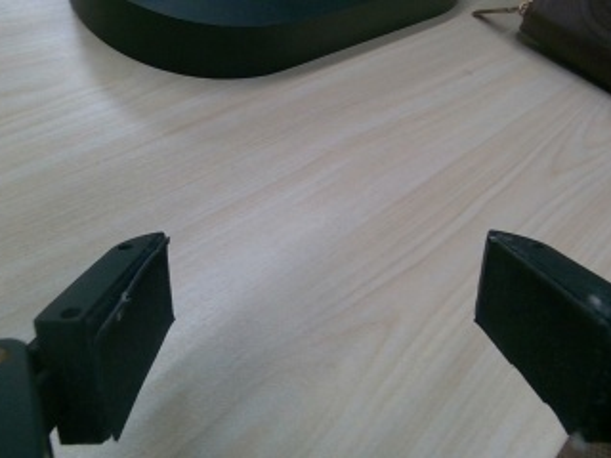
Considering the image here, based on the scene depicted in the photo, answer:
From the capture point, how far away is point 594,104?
28.2 cm

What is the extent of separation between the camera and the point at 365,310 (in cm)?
16.0

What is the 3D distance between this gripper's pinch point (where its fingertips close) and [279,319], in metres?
0.045

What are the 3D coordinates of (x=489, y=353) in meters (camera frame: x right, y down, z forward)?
(0.071, 0.048, 0.163)

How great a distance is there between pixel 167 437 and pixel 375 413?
6.7cm

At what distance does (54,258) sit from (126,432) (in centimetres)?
6.4

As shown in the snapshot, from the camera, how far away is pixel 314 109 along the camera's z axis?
21.1cm

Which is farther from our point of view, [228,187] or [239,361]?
[228,187]

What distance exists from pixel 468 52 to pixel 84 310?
28.7 cm

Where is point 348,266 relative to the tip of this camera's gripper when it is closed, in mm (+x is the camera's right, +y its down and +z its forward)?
(13, 7, 54)

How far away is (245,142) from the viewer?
189 millimetres

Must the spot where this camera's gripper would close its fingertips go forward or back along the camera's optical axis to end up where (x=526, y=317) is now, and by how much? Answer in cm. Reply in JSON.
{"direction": "back", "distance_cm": 3.1}

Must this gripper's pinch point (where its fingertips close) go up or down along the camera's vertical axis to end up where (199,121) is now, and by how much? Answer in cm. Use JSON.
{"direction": "up", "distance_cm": 5.7}

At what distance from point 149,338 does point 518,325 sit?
0.246ft

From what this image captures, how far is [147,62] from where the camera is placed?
0.197 metres

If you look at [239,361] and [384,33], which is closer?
[239,361]

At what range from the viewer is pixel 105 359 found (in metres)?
0.065

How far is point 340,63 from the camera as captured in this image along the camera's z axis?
0.777ft

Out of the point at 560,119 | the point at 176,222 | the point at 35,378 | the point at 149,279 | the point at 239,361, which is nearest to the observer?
the point at 35,378

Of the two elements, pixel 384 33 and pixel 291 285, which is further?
pixel 384 33

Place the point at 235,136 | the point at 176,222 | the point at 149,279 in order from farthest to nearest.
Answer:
the point at 235,136, the point at 176,222, the point at 149,279

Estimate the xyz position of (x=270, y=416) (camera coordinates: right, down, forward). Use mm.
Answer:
(-11, 60, 131)

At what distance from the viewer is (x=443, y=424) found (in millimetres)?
144

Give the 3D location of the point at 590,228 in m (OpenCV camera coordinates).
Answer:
(0.144, 0.000, 0.215)

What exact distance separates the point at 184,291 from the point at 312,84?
0.133 m

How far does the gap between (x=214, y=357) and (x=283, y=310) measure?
30mm

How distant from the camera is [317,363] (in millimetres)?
144
